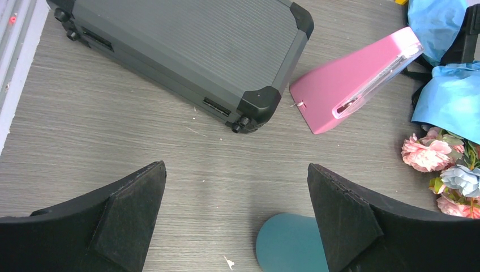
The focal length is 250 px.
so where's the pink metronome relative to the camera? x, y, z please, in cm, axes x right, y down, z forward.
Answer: (14.3, -7.0, 38.4)
